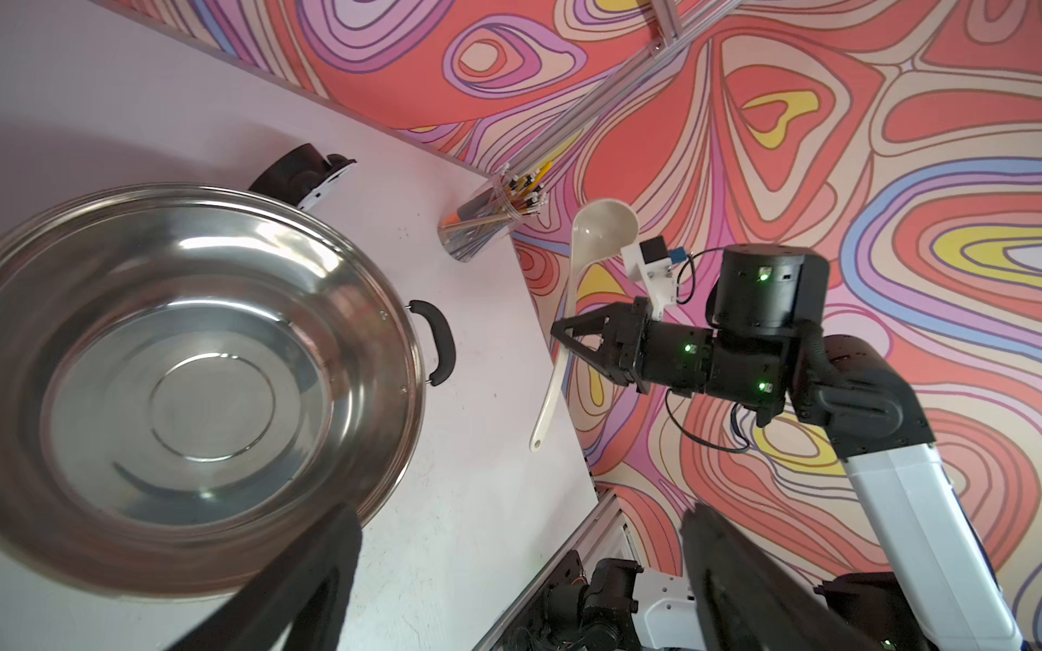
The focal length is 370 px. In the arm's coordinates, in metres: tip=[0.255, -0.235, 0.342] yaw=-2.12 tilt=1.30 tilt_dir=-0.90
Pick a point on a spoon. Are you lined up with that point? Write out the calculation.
Spoon: pixel (605, 227)
Spot straight below the gripper: (225, 581)
Gap right in the picture: about 0.193 m
Gap up in the picture: about 0.326 m
Picture right, in the arm's axes = (cos(yaw), sin(yaw)) = (cos(-2.12), sin(-2.12)) = (-0.522, -0.853)
Picture up, in the arm's axes = (-sin(yaw), cos(yaw)) = (0.853, -0.522)
Move = gap right * picture right + gap up * picture up = 0.193 * (-0.522, -0.853) + 0.326 * (0.853, -0.522) = (0.177, -0.335) m
Goal = tip + move = (0.255, -0.235) + (0.177, -0.335) = (0.432, -0.570) m
Distance to move = sqrt(0.177^2 + (-0.335)^2) = 0.379 m
Lined up (within 0.02 m)? 0.379 >= 0.02, so no
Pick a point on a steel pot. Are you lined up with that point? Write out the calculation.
Steel pot: pixel (211, 362)
Spot straight below the gripper: (225, 581)
Gap right in the picture: about -0.048 m
Gap up in the picture: about 0.156 m
Picture right, in the arm's axes = (cos(yaw), sin(yaw)) = (cos(-2.12), sin(-2.12)) = (-0.522, -0.853)
Picture up, in the arm's axes = (-sin(yaw), cos(yaw)) = (0.853, -0.522)
Move = gap right * picture right + gap up * picture up = -0.048 * (-0.522, -0.853) + 0.156 * (0.853, -0.522) = (0.158, -0.040) m
Goal = tip + move = (0.255, -0.235) + (0.158, -0.040) = (0.413, -0.275) m
Distance to move = sqrt(0.158^2 + (-0.040)^2) = 0.163 m
Lined up (within 0.02 m)? 0.163 >= 0.02, so no
